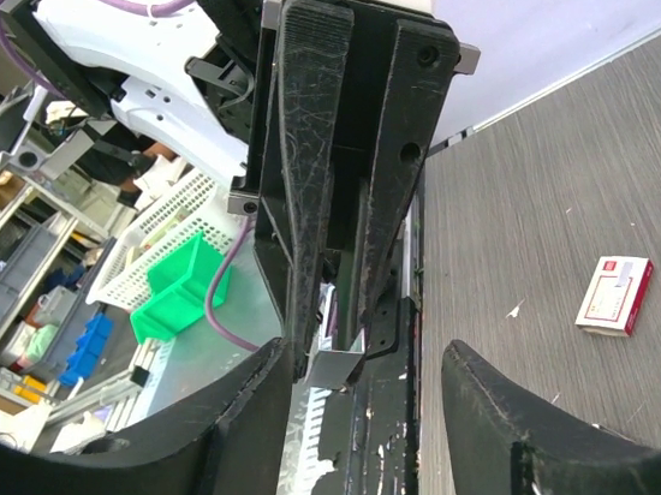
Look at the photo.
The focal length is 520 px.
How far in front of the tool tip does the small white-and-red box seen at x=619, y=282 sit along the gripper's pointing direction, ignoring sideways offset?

183 mm

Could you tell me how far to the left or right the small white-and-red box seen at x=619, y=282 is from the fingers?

right: 199 mm

